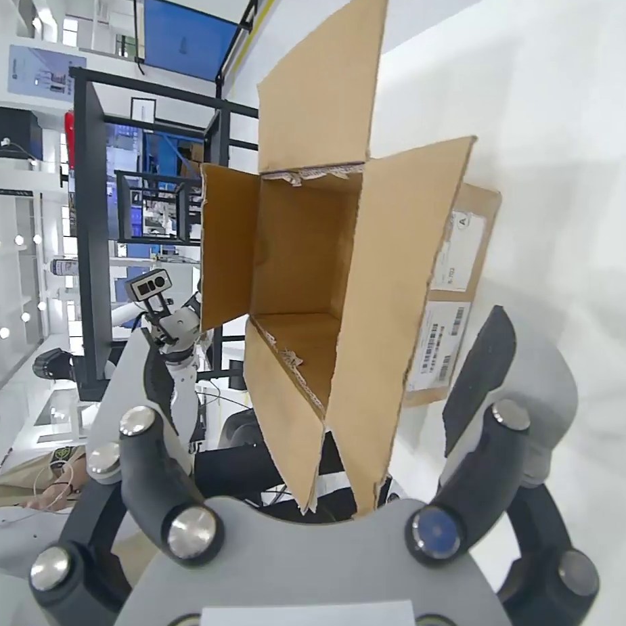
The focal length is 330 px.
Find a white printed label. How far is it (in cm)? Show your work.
Location: (448, 336)
Opposite edges: (428, 389), (449, 301)
Size in pixels = √((449 − 428)² + (389 − 301)²) = 90 px
Real size ≈ 10.0 cm
Depth = focal length × real size / size in pixels = 330 × 10.0 / 90 = 36.7 cm
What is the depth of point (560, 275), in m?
0.276
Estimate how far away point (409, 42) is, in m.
0.441
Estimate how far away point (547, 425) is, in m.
0.075
